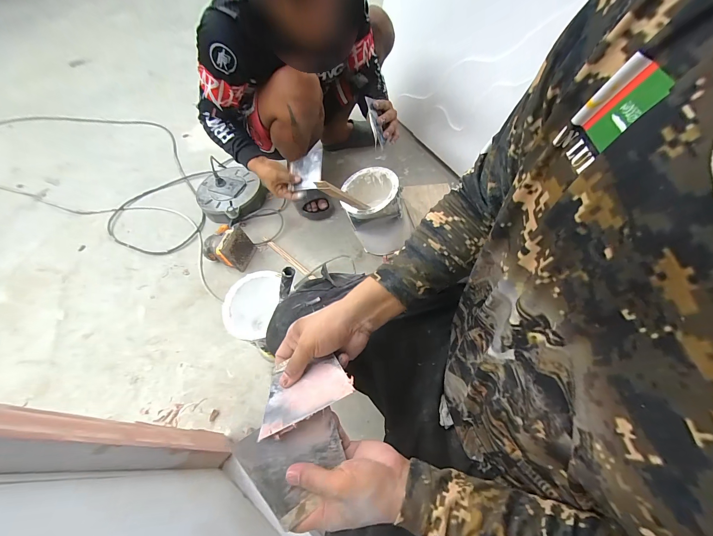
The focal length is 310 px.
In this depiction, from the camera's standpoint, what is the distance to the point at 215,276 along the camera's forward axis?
0.970 m

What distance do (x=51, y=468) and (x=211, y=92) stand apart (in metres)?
0.757

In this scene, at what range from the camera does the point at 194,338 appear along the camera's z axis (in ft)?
2.844

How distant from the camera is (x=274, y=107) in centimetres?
74.8

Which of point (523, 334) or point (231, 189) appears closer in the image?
point (523, 334)

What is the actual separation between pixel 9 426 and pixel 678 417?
51.5 centimetres

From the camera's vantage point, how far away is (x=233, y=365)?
0.818 m

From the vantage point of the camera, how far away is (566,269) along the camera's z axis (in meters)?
0.231

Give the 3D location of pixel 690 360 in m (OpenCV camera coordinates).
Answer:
(0.176, 0.049, 0.162)

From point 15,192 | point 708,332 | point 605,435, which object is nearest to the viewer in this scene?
point 708,332

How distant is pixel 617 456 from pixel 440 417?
24.9cm

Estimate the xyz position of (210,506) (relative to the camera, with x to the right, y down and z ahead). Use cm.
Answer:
(-22.8, 37.2, 48.1)

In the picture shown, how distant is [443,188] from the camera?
1074 millimetres

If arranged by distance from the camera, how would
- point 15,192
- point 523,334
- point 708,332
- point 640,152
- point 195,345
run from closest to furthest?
point 708,332 → point 640,152 → point 523,334 → point 195,345 → point 15,192

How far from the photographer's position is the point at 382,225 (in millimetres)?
858

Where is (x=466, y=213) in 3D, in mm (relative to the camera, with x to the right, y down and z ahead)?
(143, -71, 398)

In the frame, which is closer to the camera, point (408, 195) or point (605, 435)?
point (605, 435)

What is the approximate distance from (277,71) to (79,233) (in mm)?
941

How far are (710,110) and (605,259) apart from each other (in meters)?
0.088

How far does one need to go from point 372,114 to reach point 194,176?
885 mm

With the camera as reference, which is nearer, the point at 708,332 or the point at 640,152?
the point at 708,332

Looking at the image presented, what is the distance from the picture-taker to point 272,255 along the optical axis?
0.985 m

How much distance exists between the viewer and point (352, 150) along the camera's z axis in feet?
4.055
